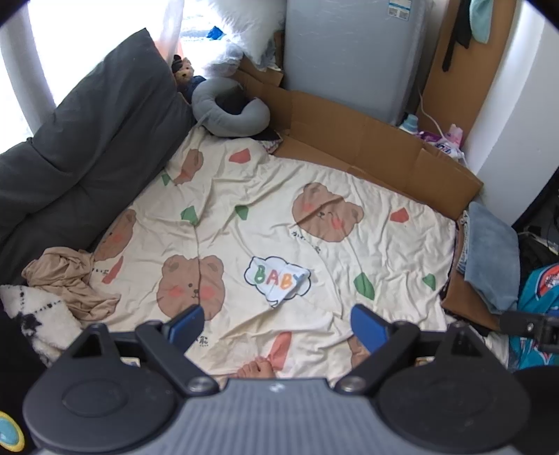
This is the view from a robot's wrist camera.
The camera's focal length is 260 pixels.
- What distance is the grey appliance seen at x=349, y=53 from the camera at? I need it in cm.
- Around 63.0 cm.
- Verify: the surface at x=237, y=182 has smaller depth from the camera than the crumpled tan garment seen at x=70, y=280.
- No.
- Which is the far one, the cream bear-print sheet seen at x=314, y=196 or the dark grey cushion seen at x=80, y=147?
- The cream bear-print sheet.
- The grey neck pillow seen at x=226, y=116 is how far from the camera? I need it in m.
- Around 0.779 m.
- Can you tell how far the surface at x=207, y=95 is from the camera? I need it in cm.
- Around 76.5 cm.
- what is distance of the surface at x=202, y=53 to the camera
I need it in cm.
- Around 74.0 cm.
